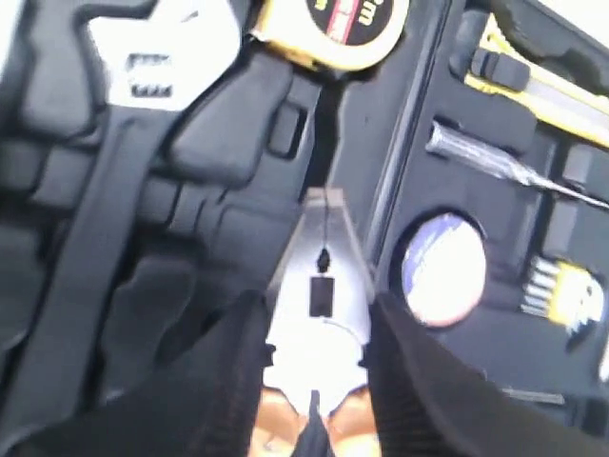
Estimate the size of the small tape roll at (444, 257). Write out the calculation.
Physical size ≈ 5.5 cm
Edges: (444, 214), (444, 326)
Size in pixels = 326 - 214 = 112 px
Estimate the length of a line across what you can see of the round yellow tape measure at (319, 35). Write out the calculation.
Physical size ≈ 6.1 cm
Edges: (253, 35), (400, 35)
Size in pixels = 400 - 253 = 147 px
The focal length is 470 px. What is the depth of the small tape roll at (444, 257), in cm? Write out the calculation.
Depth = focal length * physical size / size in pixels = 470 * 5.5 / 112 = 23.1 cm
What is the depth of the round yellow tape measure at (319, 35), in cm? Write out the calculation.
Depth = focal length * physical size / size in pixels = 470 * 6.1 / 147 = 19.5 cm
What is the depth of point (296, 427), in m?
0.12
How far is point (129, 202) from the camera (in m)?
0.17
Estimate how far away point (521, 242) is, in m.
0.27
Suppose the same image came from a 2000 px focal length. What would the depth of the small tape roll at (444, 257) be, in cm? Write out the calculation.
Depth = focal length * physical size / size in pixels = 2000 * 5.5 / 112 = 98.2 cm
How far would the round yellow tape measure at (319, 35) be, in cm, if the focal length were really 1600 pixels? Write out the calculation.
Depth = focal length * physical size / size in pixels = 1600 * 6.1 / 147 = 66.4 cm
